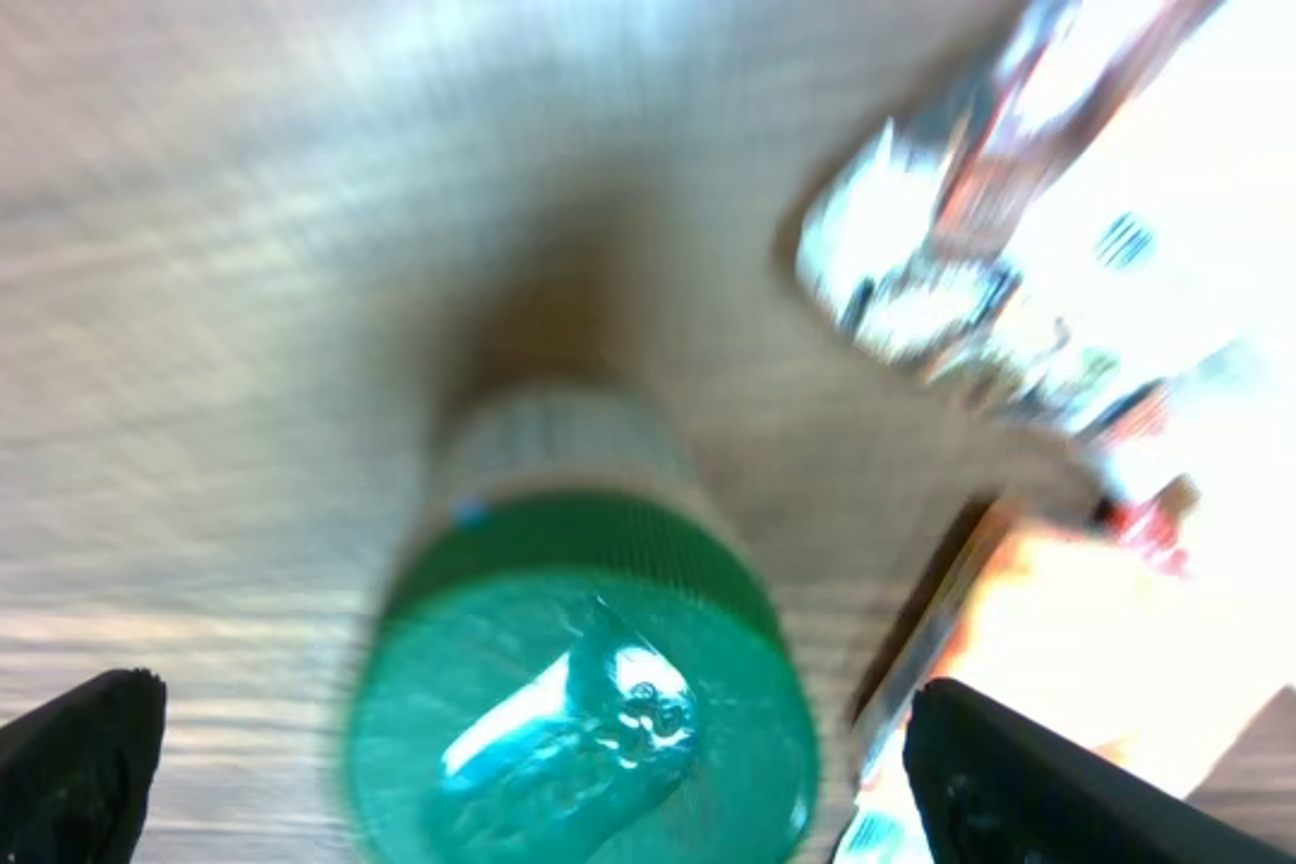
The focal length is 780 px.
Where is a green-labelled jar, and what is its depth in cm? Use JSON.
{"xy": [579, 718], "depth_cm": 10.1}
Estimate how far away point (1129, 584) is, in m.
0.161
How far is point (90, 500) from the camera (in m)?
0.185
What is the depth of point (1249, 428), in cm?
14.2
